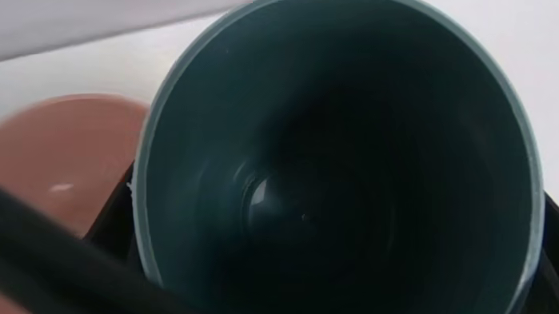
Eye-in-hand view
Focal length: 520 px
Query: Checking: how far is point (143,45) from my camera right now (meters)?
Result: That's 0.362 m.
Query: what depth is point (91,54) at
[meters]
Result: Maybe 0.361 m.
Query: I'd like the distance from the camera to point (546,169). [meters]
Result: Roughly 0.329 m from the viewpoint.
Query: Say whether point (65,63) is located less than 0.72 m from the camera that shot this. Write 1 for yes and 0 for no.
Result: 1
Query: How far away does point (49,8) sit from the point where this was shot (meters)?
Result: It's about 0.320 m away.
Query: Work out how far point (24,99) is from point (143,45). [meters]
Result: Estimated: 0.089 m.
